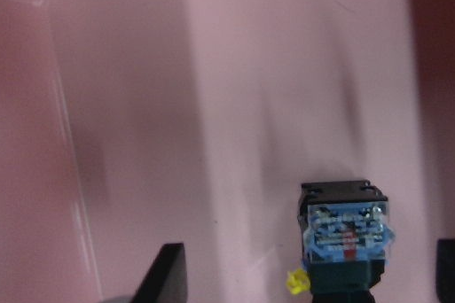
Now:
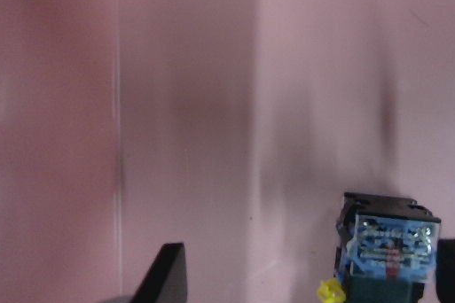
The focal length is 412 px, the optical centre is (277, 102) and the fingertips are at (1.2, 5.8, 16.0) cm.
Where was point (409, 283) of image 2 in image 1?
[367, 261]
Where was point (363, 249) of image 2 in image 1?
[318, 236]
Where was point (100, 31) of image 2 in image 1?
[37, 64]
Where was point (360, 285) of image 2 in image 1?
[322, 271]
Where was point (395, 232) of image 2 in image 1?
[346, 216]
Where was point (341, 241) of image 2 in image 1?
[301, 231]
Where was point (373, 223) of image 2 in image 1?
[325, 211]
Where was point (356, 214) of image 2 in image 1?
[308, 205]
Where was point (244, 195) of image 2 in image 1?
[206, 200]
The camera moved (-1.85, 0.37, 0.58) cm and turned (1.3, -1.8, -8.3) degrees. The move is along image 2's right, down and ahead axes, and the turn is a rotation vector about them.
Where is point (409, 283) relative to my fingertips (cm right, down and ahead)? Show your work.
In image 1: (367, 261)
Lens distortion: small
Without the rotation = (367, 261) rotated by (-1.3, 1.8, 8.3) degrees = (356, 285)
Shift in x = 356 - 409 = -53 px
Pixels from centre = 356 - 277 = 79 px
Depth = (focal length * move right - pixels from centre * move ahead) / shift = (412 * (-1.85) - 79 * 0.58) / (-53) = (-762.2 - 45.82) / (-53) = -808.02 / (-53) = 15.2 cm
Right of the camera = (x - centre x) * depth / focal length = (409 - 277) * 15.2 / 412 = 4.9 cm
Down from the camera = (y - centre y) * depth / focal length = (283 - 102) * 15.2 / 412 = 6.7 cm
From the fingertips = (right, down, depth) - fingertips = (4.9, 6.7, 15.2) - (1.2, 5.8, 16.0) = (3.7, 0.9, -0.8) cm
Would the fingertips close on that exact spot? maybe
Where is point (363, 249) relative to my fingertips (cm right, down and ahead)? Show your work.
In image 1: (318, 236)
Lens distortion: small
Without the rotation = (318, 236) rotated by (-1.3, 1.8, 8.3) degrees = (311, 252)
Shift in x = 311 - 363 = -52 px
Pixels from centre = 311 - 277 = 34 px
Depth = (focal length * move right - pixels from centre * move ahead) / shift = (412 * (-1.85) - 34 * 0.58) / (-52) = (-762.2 - 19.72) / (-52) = -781.92 / (-52) = 15.0 cm
Right of the camera = (x - centre x) * depth / focal length = (363 - 277) * 15.0 / 412 = 3.1 cm
Down from the camera = (y - centre y) * depth / focal length = (249 - 102) * 15.0 / 412 = 5.4 cm
From the fingertips = (right, down, depth) - fingertips = (3.1, 5.4, 15.0) - (1.2, 5.8, 16.0) = (1.9, -0.4, -1.0) cm
Would the fingertips close on that exact spot? yes
